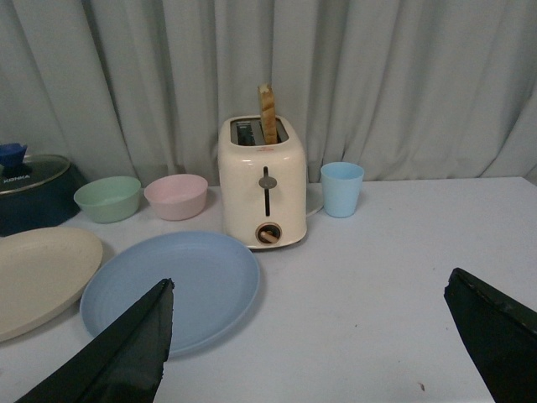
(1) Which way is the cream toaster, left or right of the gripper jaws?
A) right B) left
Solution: B
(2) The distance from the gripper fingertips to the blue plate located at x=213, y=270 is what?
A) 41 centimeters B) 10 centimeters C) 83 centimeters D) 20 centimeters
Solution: A
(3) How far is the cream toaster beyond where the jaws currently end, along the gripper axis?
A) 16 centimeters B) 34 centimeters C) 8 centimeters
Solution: B
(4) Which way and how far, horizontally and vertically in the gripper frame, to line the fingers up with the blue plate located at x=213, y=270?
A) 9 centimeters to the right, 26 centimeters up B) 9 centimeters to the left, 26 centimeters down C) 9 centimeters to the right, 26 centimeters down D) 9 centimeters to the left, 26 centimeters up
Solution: B
